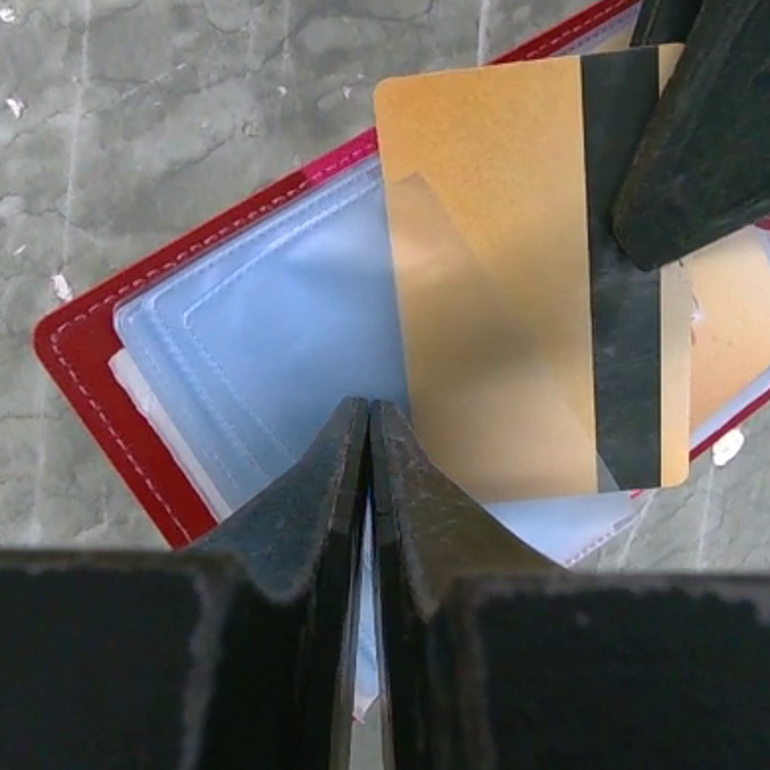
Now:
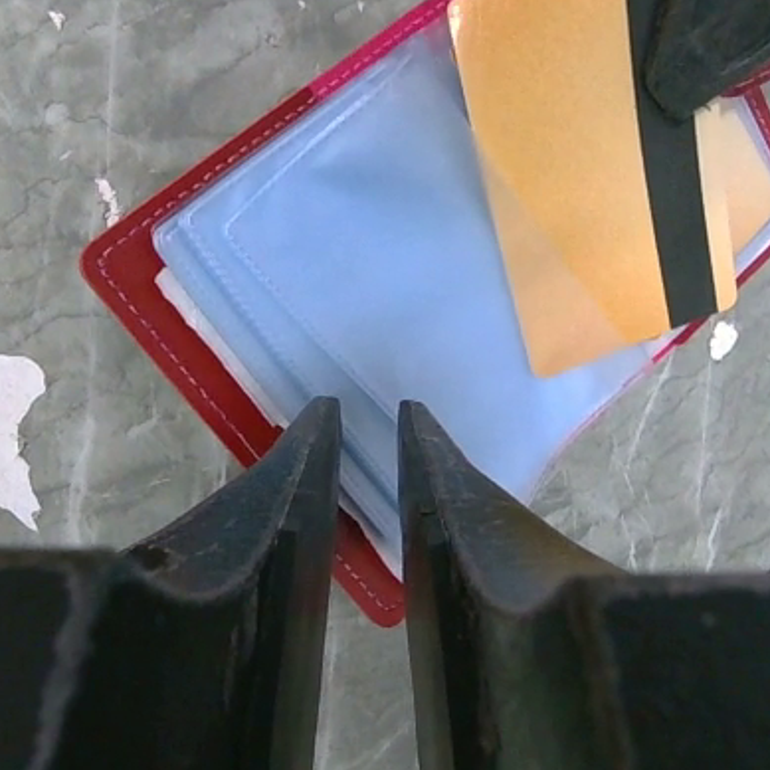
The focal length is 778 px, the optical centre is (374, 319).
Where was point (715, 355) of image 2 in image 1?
[718, 460]
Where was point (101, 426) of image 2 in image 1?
[48, 530]
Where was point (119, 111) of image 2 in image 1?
[79, 204]
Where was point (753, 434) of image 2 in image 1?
[755, 543]
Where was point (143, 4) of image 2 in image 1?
[109, 91]
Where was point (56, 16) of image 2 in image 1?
[14, 104]
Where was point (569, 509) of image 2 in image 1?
hidden
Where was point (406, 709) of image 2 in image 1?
out of view
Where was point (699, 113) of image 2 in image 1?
moved
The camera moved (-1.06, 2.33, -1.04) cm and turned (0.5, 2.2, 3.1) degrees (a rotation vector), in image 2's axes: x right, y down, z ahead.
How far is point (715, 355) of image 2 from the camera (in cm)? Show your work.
Match in image 1: (718, 460)
Lens distortion: small
Without the rotation = (718, 460) rotated by (-0.5, -2.2, -3.1) degrees = (691, 447)
Disparity in y = 447 - 355 = 92 px
Pixels from centre = 447 - 319 = 128 px
Depth = (focal length * move down - pixels from centre * move ahead) / disparity = (778 * 2.33 - 128 * (-1.04)) / 92 = (1812.74 - (-133.12)) / 92 = 1945.86 / 92 = 21.2 cm
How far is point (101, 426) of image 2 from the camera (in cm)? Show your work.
Match in image 1: (48, 530)
Lens distortion: small
Without the rotation = (48, 530) rotated by (-0.5, -2.2, -3.1) degrees = (24, 559)
Disparity in y = 559 - 426 = 133 px
Pixels from centre = 559 - 319 = 240 px
Depth = (focal length * move down - pixels from centre * move ahead) / disparity = (778 * 2.33 - 240 * (-1.04)) / 133 = (1812.74 - (-249.6)) / 133 = 2062.34 / 133 = 15.5 cm
